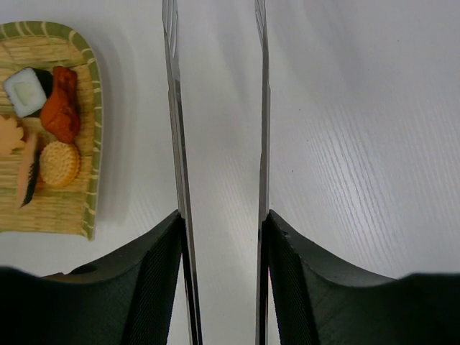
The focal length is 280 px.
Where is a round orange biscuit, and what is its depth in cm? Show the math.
Location: (60, 158)
Edges: (59, 141), (59, 187)
Span in the image = 187 - 141 = 46 px
Real span ~ 4.6 cm
Depth = focal length * real span / span in the image = 280 * 4.6 / 46 = 28.0 cm
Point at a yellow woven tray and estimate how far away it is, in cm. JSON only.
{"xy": [37, 44], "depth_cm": 27.5}
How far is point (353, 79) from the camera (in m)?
0.248
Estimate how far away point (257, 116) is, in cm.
26.6
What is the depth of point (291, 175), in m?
0.266
